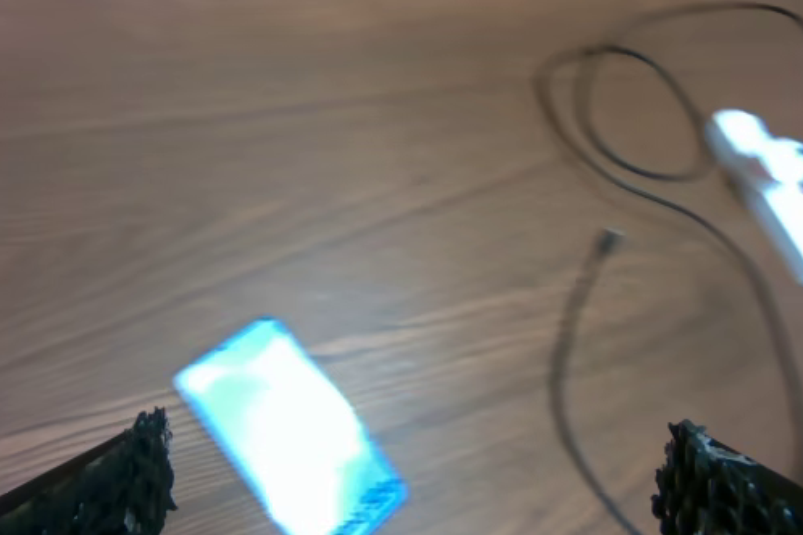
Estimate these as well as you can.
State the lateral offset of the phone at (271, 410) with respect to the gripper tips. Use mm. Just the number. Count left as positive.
+100
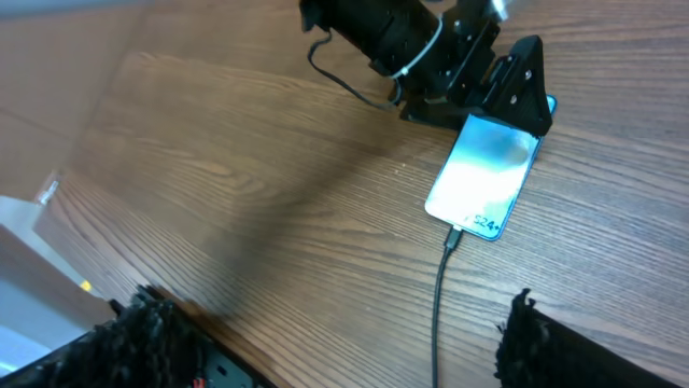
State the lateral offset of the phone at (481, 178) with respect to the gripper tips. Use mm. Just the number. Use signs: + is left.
-140
